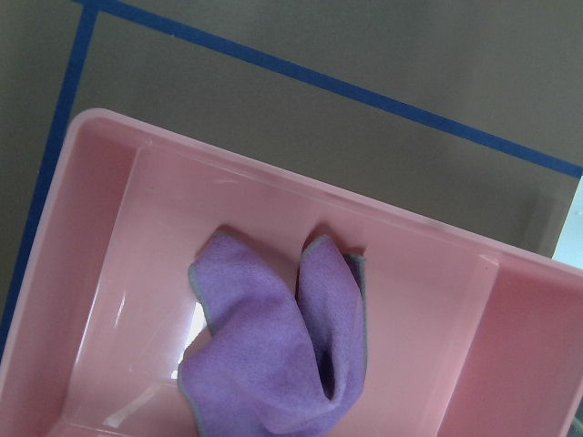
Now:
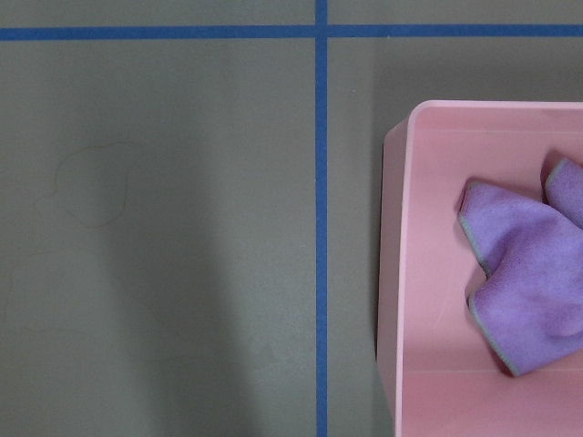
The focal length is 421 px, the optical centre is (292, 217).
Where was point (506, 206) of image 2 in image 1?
[241, 269]
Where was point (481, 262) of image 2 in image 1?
[209, 325]
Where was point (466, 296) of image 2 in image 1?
[182, 359]
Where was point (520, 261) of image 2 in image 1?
[230, 337]
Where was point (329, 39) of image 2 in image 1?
[100, 13]
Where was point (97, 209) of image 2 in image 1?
out of view
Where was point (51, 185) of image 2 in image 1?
out of view
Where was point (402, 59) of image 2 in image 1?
[181, 67]
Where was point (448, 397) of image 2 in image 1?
out of view
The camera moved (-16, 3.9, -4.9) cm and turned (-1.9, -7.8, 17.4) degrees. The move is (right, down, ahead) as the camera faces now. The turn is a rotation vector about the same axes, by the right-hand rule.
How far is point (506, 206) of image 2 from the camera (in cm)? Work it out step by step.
Match in image 1: (241, 269)
Lens distortion: small
Corrected for the turn = (241, 269) rotated by (1.9, 7.8, -17.4) degrees = (313, 259)
Parallax in x = 313 - 506 = -193 px
Pixels from centre = 313 - 292 = 21 px
Depth = (focal length · move right - pixels from centre · move ahead) / parallax = (421 · (-16) - 21 · (-4.9)) / (-193) = (-6736 - (-102.9)) / (-193) = -6633.1 / (-193) = 34.4 cm
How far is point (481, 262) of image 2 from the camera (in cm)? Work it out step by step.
Match in image 1: (209, 325)
Lens distortion: small
Corrected for the turn = (209, 325) rotated by (1.9, 7.8, -17.4) degrees = (300, 320)
Parallax in x = 300 - 481 = -181 px
Pixels from centre = 300 - 292 = 8 px
Depth = (focal length · move right - pixels from centre · move ahead) / parallax = (421 · (-16) - 8 · (-4.9)) / (-181) = (-6736 - (-39.2)) / (-181) = -6696.8 / (-181) = 37.0 cm
